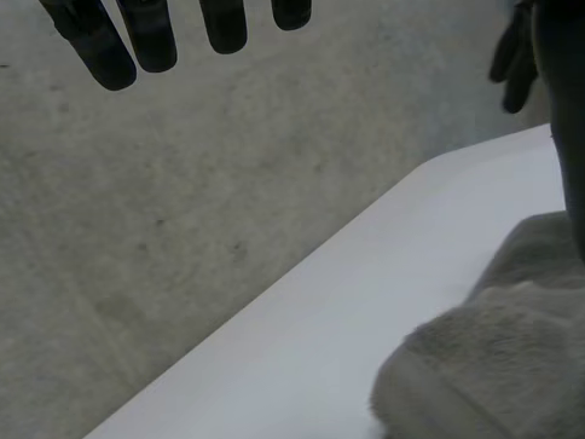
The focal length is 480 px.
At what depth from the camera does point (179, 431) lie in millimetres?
451

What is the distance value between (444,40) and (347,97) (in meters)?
0.331

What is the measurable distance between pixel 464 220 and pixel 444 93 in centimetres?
52.8

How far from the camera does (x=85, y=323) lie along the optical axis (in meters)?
0.584

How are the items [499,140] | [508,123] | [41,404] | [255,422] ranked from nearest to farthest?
[255,422] → [41,404] → [499,140] → [508,123]

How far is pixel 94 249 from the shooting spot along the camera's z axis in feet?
1.967

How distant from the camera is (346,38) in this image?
0.859 m

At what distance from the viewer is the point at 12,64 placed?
57.2 cm

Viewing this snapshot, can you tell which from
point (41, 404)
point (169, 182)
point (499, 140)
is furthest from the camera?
point (499, 140)

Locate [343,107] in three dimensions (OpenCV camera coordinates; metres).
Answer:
(0.091, -0.200, 0.837)

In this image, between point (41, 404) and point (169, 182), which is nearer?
point (41, 404)

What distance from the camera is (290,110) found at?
77.6 cm

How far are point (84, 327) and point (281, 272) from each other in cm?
28.3

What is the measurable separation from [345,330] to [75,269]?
34.2cm

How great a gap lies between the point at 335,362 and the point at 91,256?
347 mm

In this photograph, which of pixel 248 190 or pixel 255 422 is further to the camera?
pixel 248 190

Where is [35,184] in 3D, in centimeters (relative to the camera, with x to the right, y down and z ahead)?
(-30.8, -4.2, 57.2)

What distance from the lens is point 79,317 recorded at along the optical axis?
1.908ft

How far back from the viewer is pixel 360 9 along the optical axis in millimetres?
888

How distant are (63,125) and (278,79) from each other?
33.7 centimetres

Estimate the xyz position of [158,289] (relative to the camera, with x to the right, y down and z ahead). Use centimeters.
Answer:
(-17.7, 9.3, 63.5)

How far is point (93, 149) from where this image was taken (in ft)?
2.004

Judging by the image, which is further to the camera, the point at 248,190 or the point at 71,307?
the point at 248,190
